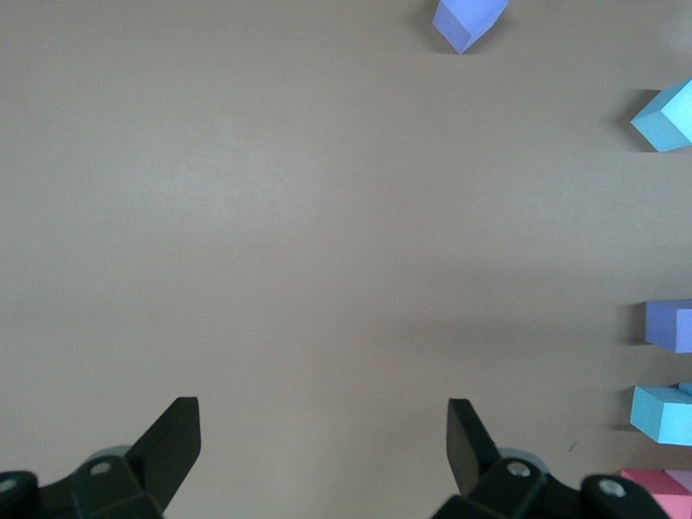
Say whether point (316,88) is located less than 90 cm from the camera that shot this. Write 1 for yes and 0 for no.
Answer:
1
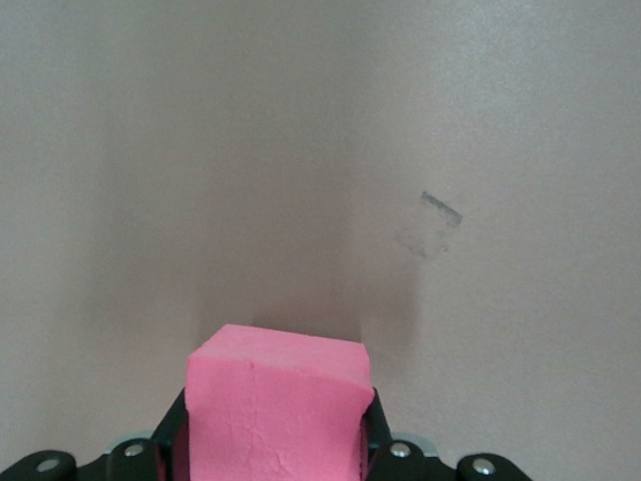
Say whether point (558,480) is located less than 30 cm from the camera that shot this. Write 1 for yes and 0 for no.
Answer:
1
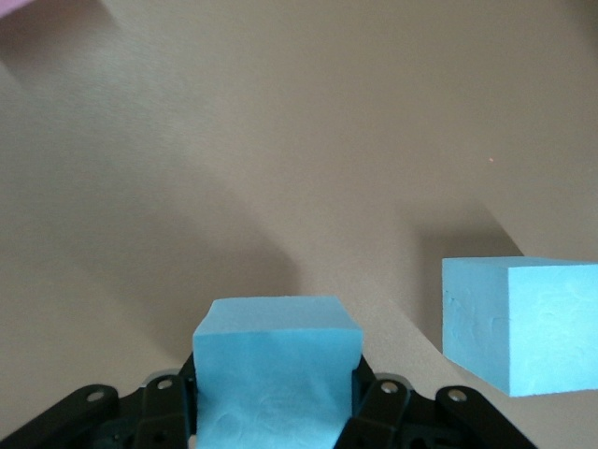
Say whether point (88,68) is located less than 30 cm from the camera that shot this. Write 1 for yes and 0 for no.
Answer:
1
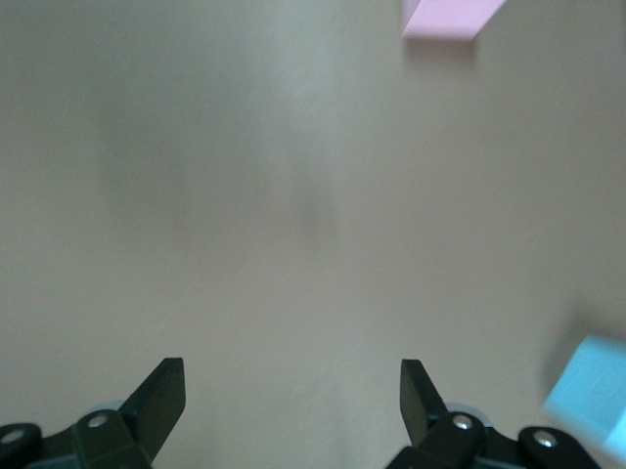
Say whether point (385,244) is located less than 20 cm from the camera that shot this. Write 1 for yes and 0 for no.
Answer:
0
